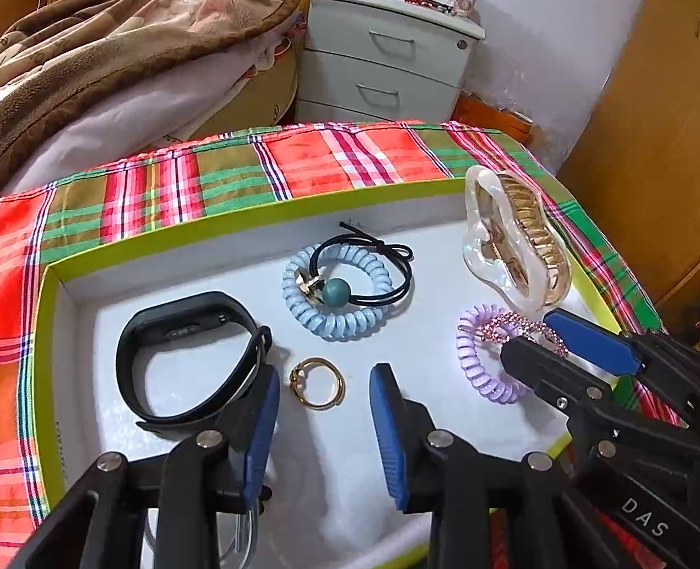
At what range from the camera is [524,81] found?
0.963 meters

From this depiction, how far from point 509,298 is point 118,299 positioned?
8.27 inches

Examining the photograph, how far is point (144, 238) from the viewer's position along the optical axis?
12.8 cm

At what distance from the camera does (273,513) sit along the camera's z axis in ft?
0.338

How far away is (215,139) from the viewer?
0.226m

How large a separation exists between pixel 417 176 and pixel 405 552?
23.1cm

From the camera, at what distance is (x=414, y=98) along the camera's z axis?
72.0 cm

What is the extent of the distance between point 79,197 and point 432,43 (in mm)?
746

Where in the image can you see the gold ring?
[317, 391]

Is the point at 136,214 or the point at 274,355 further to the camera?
the point at 136,214

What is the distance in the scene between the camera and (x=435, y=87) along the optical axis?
2.259 ft

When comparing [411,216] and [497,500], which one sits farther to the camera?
[411,216]

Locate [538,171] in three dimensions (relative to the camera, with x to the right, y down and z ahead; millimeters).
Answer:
(206, -121, 311)

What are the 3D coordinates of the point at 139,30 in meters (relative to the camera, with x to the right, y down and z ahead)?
(-0.310, -0.392, 0.330)

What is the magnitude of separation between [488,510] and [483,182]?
0.167 meters

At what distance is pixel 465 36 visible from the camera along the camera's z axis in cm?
57.1

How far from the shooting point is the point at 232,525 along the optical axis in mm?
95

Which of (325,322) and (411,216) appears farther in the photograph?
(411,216)
